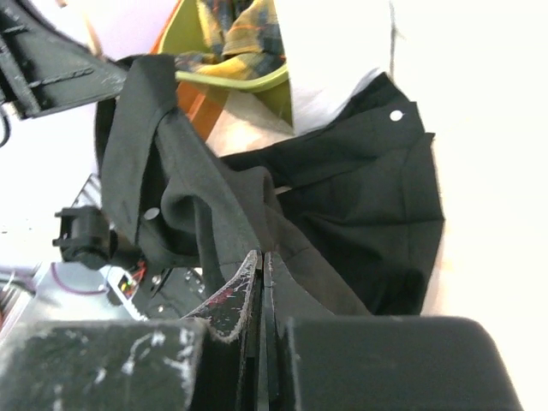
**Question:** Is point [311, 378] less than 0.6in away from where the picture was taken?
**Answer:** no

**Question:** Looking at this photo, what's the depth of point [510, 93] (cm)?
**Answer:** 37.6cm

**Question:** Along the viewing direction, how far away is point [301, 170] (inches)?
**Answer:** 17.3in

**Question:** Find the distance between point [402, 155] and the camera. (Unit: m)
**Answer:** 0.389m

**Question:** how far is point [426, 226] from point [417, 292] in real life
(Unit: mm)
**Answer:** 81mm

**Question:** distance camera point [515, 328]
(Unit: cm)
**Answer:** 31.2cm

